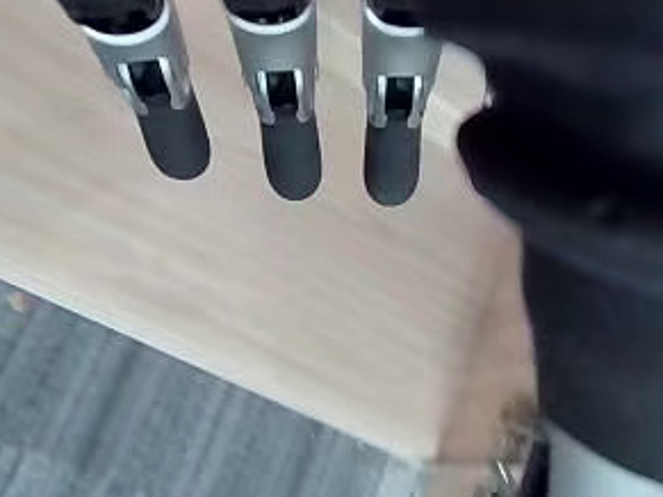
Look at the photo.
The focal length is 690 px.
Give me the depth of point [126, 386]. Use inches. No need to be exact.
Maybe 24in.
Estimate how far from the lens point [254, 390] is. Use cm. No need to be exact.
66cm.
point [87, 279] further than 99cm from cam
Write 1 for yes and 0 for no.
0
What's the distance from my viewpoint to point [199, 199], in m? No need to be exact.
Point [199, 199] sits about 0.61m away.
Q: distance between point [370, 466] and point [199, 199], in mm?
320mm or so.
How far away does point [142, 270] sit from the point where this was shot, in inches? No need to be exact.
It's 23in away.
